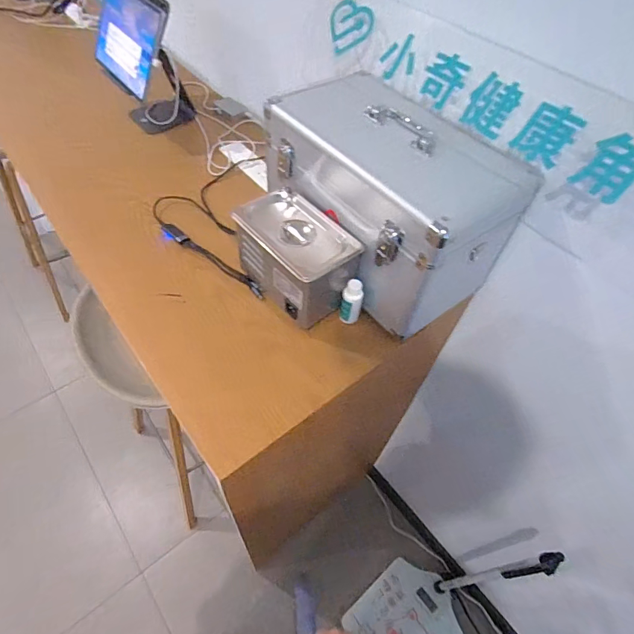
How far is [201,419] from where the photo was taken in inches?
20.49

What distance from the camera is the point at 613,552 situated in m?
0.785

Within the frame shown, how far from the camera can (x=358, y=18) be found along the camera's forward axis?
613 mm

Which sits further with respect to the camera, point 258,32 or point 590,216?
point 258,32

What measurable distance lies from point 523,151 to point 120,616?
62.85 inches

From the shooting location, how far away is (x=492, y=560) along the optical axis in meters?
1.165

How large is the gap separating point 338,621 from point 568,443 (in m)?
0.975

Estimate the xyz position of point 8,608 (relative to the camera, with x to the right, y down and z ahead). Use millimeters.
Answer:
(-988, 934, 1310)

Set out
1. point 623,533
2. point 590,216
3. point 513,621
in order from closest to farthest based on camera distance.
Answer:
1. point 590,216
2. point 623,533
3. point 513,621

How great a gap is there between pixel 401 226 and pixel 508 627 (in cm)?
140.6

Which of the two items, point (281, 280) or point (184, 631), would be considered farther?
point (184, 631)

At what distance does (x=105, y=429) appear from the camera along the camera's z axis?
1.605 m

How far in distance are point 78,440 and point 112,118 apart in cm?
118.9

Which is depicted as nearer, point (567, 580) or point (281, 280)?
point (281, 280)

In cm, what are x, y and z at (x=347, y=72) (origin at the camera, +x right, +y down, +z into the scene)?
(5.3, -42.5, 71.0)

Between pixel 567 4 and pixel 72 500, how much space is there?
6.097ft

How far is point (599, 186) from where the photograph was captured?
1.492ft

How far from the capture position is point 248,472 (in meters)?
1.406

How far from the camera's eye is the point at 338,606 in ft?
4.240

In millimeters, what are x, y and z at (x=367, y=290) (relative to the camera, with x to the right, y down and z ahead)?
(74, -38, 594)

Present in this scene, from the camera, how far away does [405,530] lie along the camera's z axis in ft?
4.638

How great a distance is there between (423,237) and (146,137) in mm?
730

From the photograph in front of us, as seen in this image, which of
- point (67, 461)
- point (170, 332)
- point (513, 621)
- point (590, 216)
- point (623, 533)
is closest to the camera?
point (590, 216)
